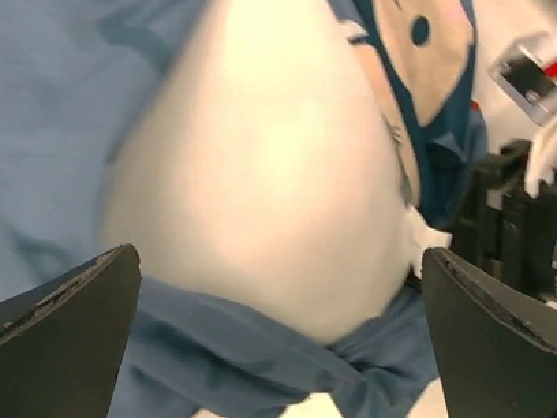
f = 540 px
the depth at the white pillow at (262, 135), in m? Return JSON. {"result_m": 0.264}
